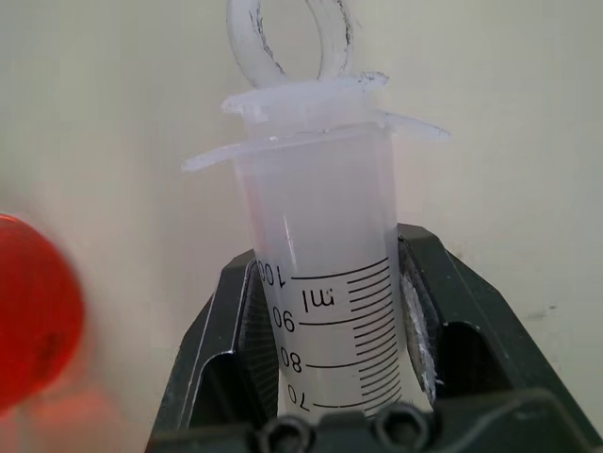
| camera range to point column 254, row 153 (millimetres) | 72 |
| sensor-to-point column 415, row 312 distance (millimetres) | 72 |
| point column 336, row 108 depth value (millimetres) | 71 |
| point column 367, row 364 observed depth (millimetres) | 79 |
